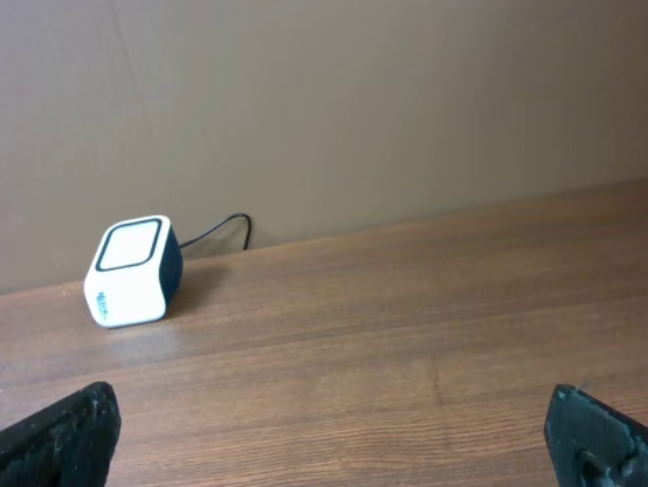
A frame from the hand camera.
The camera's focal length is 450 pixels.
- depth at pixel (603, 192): 59.1 centimeters
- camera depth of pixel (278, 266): 58.1 centimeters
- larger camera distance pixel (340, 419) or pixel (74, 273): pixel (74, 273)
